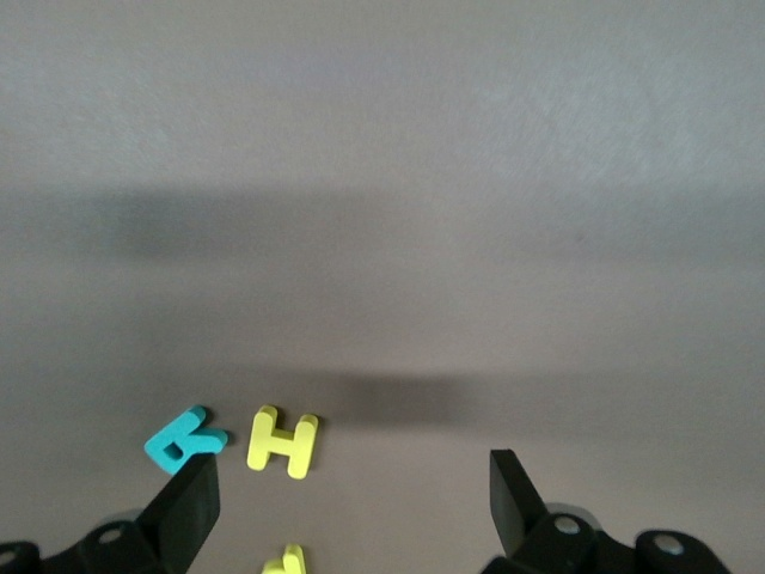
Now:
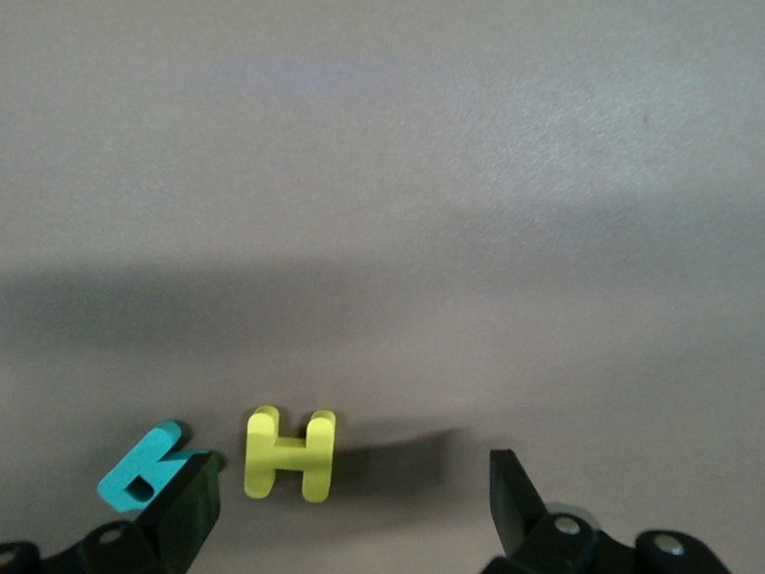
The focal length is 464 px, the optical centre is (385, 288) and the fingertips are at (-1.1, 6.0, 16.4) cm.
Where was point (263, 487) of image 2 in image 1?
[260, 463]
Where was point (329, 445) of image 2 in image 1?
[310, 441]
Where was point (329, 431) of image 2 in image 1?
[311, 432]
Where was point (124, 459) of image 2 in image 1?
[164, 429]
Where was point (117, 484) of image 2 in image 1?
[159, 445]
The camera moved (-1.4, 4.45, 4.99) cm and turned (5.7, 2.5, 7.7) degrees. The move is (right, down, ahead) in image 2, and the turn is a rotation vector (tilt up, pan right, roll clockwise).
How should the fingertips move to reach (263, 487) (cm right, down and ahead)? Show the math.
In image 1: (260, 463)
Lens distortion: small
With the camera's turn undone = (260, 463) rotated by (-5.7, -2.5, -7.7) degrees = (261, 538)
Shift in y = 538 - 487 = 51 px
Pixels from centre = 538 - 288 = 250 px
Depth = (focal length × move down - pixels from centre × move ahead) / shift = (464 × 4.45 - 250 × 4.99) / 51 = (2064.8 - 1247.5) / 51 = 817.3 / 51 = 16.0 cm
Right of the camera = (x - centre x) × depth / focal length = (263 - 385) × 16.0 / 464 = -4.2 cm
Down from the camera = (y - centre y) × depth / focal length = (487 - 288) × 16.0 / 464 = 6.9 cm
Offset = (right, down, depth) - fingertips = (-4.2, 6.9, 16.0) - (-1.1, 6.0, 16.4) = (-3.1, 0.9, -0.4) cm
Between the fingers? maybe
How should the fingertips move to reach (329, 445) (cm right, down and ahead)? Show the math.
In image 1: (310, 441)
Lens distortion: small
With the camera's turn undone = (310, 441) rotated by (-5.7, -2.5, -7.7) degrees = (311, 506)
Shift in y = 506 - 445 = 61 px
Pixels from centre = 506 - 288 = 218 px
Depth = (focal length × move down - pixels from centre × move ahead) / shift = (464 × 4.45 - 218 × 4.99) / 61 = (2064.8 - 1087.82) / 61 = 976.98 / 61 = 16.0 cm
Right of the camera = (x - centre x) × depth / focal length = (329 - 385) × 16.0 / 464 = -1.9 cm
Down from the camera = (y - centre y) × depth / focal length = (445 - 288) × 16.0 / 464 = 5.4 cm
Offset = (right, down, depth) - fingertips = (-1.9, 5.4, 16.0) - (-1.1, 6.0, 16.4) = (-0.8, -0.6, -0.4) cm
Between the fingers? yes
